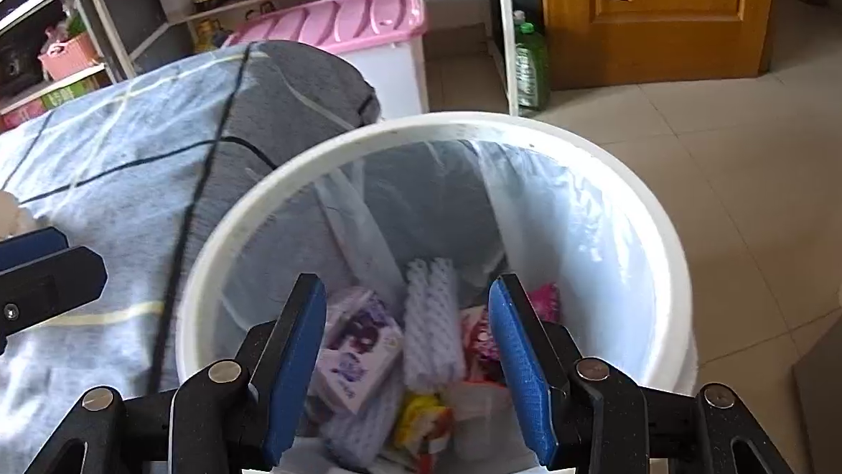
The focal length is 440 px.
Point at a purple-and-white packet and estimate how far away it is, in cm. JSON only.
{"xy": [354, 355], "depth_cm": 25.0}
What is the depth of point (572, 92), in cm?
118.0
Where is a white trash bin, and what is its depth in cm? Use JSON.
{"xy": [637, 197], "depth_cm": 19.6}
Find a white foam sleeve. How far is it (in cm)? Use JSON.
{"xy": [433, 327], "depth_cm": 27.6}
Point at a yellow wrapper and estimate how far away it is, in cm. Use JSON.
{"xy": [423, 416], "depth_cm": 24.5}
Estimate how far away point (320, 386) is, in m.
0.23
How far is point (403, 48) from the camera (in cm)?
91.9
